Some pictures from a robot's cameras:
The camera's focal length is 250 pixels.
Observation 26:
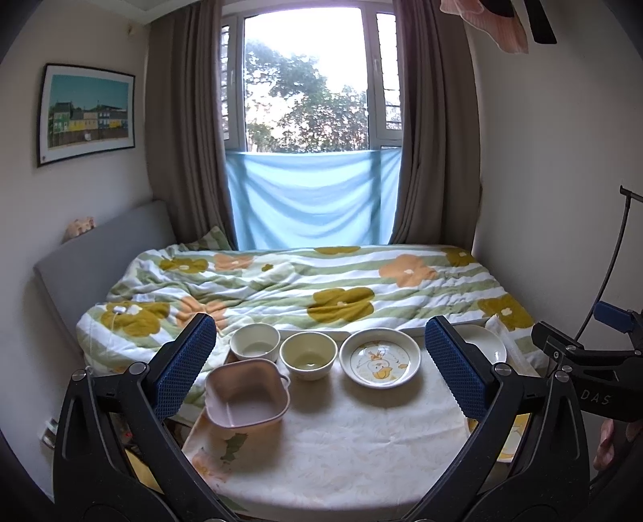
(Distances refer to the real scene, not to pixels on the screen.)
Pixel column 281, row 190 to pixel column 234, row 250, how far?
21.7 in

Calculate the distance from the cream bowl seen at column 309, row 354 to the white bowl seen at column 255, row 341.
5.1 in

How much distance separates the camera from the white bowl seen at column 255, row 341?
20.7 in

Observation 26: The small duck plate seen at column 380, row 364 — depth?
18.6 in

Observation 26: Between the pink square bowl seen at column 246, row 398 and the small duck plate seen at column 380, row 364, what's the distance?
11.1 in

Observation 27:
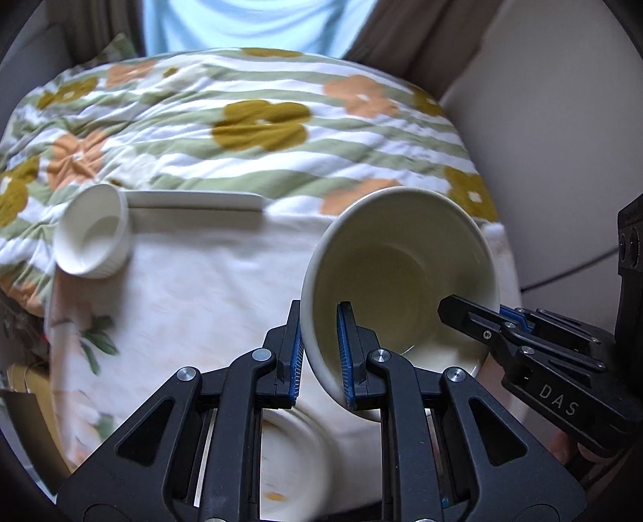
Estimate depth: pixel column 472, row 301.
5.1 in

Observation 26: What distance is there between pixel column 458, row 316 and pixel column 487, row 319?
14.3 in

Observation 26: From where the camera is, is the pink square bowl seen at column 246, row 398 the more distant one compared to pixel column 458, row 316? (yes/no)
No

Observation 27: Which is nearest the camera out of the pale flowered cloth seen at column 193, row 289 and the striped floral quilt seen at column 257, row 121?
The pale flowered cloth

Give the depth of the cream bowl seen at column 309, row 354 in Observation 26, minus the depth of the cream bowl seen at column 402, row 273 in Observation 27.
13.4 in

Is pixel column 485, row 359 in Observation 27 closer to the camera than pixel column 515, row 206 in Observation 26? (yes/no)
Yes

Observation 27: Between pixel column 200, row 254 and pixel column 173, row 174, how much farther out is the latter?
8.6 in

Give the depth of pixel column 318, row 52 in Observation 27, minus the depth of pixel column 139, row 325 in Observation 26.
13.1 in

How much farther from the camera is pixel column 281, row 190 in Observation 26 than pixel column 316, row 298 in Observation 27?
59.7 in

